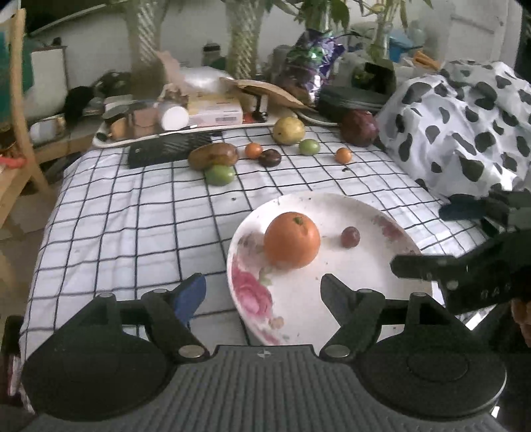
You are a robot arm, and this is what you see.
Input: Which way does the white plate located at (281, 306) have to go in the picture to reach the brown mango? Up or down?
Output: Up.
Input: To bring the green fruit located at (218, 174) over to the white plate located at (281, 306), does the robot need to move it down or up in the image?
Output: Down.
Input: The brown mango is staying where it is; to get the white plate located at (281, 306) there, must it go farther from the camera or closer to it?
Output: Farther.
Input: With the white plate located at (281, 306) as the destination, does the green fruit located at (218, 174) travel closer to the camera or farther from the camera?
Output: Closer.
